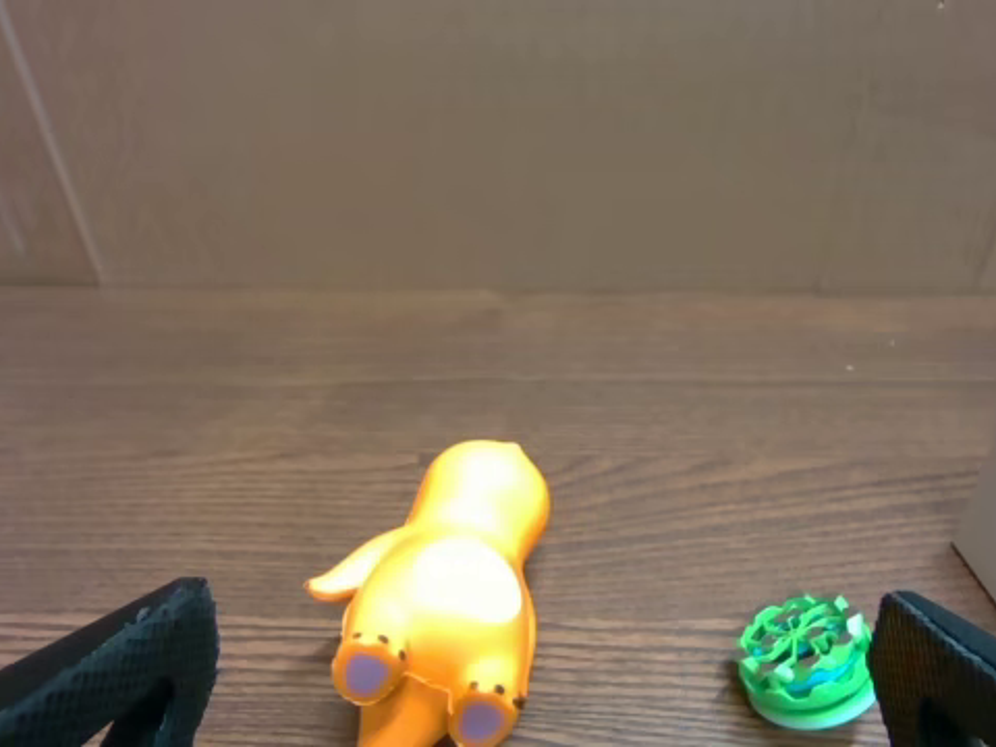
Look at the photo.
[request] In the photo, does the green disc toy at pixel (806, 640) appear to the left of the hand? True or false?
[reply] false
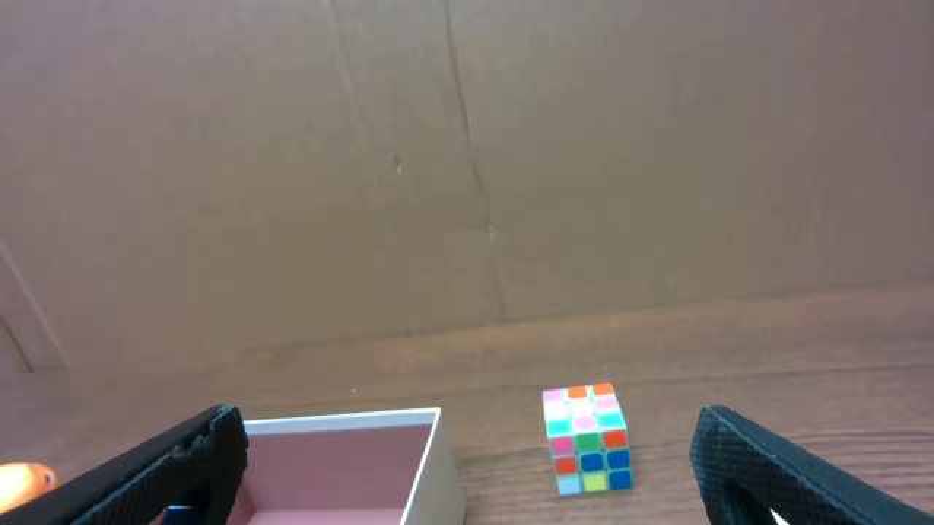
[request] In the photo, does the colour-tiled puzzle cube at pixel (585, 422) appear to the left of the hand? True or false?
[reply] false
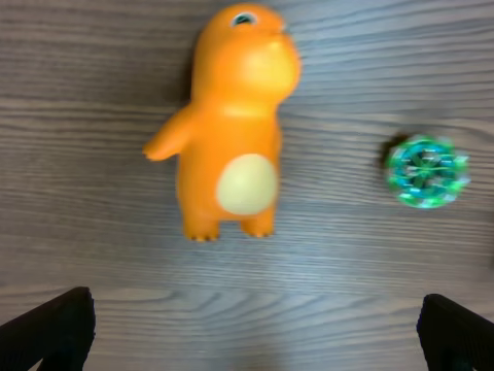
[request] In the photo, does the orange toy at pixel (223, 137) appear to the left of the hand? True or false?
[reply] true
